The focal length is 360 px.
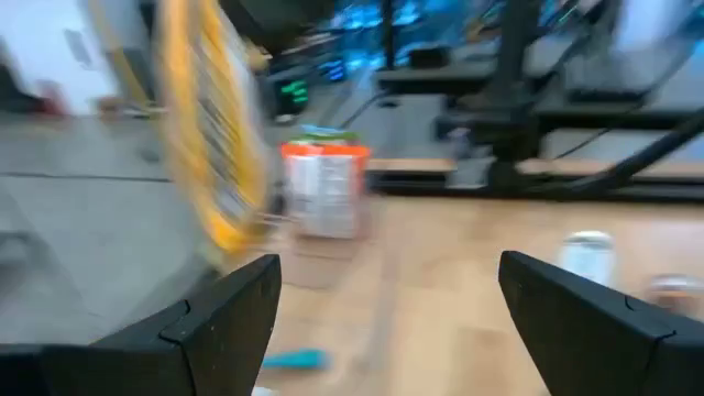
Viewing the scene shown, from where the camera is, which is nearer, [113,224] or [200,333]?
[200,333]

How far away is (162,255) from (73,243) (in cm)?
78.1

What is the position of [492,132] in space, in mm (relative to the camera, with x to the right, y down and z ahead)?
(216, -108, 557)

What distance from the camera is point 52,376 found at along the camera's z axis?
3.7 cm

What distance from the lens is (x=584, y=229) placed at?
483 mm

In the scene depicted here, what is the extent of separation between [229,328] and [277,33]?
0.205 metres

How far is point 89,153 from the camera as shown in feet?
14.069

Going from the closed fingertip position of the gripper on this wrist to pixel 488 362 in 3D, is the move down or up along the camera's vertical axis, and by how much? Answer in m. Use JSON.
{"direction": "down", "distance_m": 0.127}

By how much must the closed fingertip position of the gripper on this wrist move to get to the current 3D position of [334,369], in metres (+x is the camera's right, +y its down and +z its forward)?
(-0.029, 0.138, 0.222)

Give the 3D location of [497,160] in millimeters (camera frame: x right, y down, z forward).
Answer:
(237, -69, 588)

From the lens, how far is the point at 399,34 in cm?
98.7

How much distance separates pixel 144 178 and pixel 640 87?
3.682 m

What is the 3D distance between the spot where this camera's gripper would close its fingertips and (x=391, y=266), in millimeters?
358

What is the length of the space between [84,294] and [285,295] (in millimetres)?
2020

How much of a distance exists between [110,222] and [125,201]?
35.2 centimetres

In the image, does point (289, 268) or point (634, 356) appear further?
point (289, 268)

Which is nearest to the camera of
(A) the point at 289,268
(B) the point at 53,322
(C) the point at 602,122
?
(A) the point at 289,268

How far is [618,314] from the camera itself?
0.213 feet

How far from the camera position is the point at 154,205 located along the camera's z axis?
2822mm

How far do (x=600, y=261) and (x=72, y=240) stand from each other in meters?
3.033

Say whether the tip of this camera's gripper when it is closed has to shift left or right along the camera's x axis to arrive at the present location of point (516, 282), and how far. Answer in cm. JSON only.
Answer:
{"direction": "right", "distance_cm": 3.4}

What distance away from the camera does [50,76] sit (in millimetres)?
4954

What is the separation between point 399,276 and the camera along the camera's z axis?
440 mm

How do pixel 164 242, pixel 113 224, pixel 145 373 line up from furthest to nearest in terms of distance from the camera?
1. pixel 113 224
2. pixel 164 242
3. pixel 145 373

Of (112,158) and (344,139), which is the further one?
(112,158)

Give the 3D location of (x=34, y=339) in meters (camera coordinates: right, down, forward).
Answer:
(-1.467, 0.632, 1.617)

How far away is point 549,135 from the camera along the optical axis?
0.810m
